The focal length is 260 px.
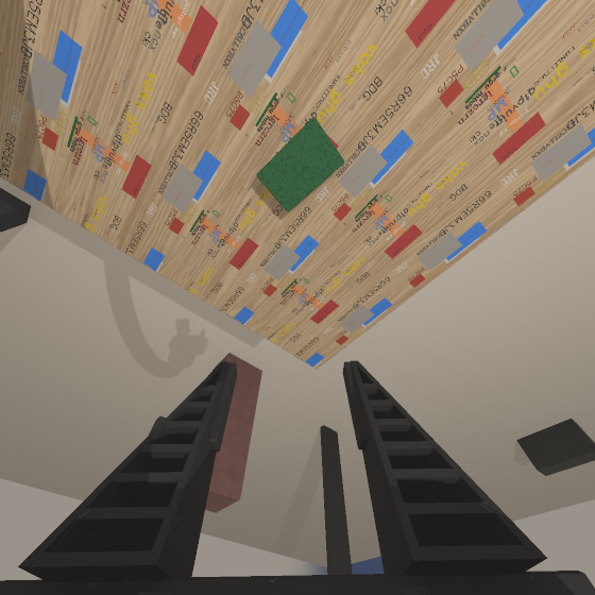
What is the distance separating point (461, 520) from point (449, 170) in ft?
1.335

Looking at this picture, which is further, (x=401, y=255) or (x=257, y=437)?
(x=257, y=437)

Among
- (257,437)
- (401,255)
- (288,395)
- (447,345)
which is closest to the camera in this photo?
(401,255)

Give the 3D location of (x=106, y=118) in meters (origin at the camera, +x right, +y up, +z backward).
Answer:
(-0.239, 0.224, -0.329)

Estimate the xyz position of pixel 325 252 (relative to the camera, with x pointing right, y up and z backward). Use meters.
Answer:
(0.045, 0.072, -0.421)

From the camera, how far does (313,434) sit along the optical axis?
222.5 centimetres

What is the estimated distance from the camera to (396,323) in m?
1.554

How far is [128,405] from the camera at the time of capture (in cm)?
206.3

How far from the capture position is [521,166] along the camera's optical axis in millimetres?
348

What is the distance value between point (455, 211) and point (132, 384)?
2233 mm

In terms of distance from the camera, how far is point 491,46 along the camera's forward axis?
28.5cm

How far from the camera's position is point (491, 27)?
0.277 metres

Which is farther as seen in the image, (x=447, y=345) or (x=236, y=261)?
(x=447, y=345)

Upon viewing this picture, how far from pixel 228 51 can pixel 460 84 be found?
10.46 inches

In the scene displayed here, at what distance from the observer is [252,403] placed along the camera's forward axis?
61.84 inches

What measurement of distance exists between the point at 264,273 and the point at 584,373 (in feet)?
7.939

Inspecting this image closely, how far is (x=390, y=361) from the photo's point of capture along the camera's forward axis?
1730mm
